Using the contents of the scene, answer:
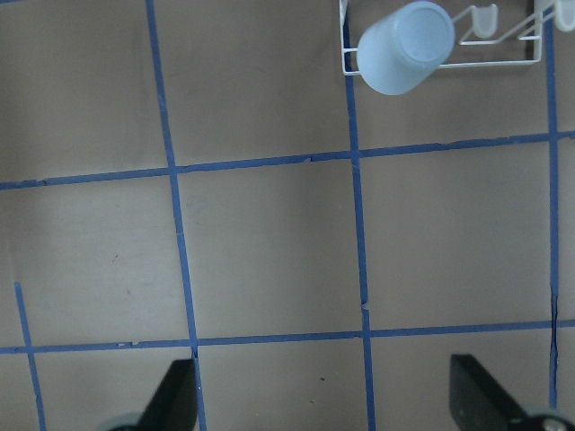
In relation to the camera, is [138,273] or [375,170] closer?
[375,170]

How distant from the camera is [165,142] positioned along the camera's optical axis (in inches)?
21.43

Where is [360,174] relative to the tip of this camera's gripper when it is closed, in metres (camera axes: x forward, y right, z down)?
(0.370, 0.079, -0.110)

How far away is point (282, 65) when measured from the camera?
518 millimetres

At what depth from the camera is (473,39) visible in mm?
495

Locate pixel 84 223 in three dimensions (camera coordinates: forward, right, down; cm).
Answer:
(56.9, -27.9, 1.0)

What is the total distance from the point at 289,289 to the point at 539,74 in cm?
40.5

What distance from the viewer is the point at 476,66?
500 mm

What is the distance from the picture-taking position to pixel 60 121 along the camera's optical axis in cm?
55.2

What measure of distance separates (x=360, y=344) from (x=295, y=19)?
16.77 inches

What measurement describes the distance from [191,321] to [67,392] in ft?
0.733

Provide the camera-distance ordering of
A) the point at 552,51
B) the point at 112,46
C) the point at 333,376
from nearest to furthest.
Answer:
the point at 552,51 → the point at 112,46 → the point at 333,376

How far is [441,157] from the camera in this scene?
51.9 centimetres

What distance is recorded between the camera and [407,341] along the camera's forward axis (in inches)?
21.94

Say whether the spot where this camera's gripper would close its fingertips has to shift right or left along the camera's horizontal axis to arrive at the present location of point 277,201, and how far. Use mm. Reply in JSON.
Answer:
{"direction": "left", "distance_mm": 28}

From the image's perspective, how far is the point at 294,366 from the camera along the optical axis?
57.5 cm

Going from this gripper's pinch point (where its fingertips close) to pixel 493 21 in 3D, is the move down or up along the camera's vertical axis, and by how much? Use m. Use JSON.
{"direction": "up", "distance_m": 0.220}

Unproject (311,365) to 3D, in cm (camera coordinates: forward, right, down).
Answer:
(57.3, 3.0, 20.6)

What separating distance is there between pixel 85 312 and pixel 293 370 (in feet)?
0.993

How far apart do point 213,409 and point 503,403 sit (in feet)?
1.826

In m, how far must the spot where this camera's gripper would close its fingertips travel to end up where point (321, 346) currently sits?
0.426

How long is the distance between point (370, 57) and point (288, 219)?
0.761 ft

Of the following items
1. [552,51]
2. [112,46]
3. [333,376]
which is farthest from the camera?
[333,376]

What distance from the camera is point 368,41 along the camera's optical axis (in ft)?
1.280

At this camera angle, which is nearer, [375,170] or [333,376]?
[375,170]

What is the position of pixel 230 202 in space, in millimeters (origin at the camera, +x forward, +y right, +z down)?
(549, -77, -17)
